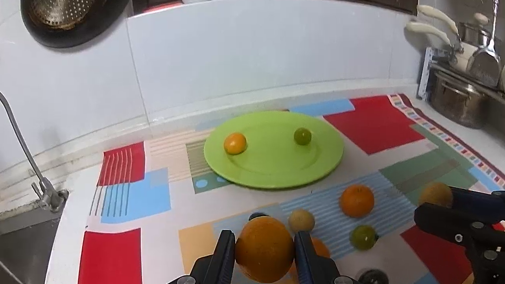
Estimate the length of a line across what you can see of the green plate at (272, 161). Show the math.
True span ≈ 21.5 cm
Opposite edges: (203, 150), (343, 150)
Span in the image = 343 - 203 = 140 px
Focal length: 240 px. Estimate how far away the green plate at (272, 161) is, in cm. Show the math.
Depth = focal length · true span / span in the image = 240 · 21.5 / 140 = 36.9 cm
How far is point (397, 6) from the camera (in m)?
0.481
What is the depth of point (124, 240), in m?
0.257
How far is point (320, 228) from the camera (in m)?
0.267
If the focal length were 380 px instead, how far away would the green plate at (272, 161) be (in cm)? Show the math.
Depth = focal length · true span / span in the image = 380 · 21.5 / 140 = 58.4 cm
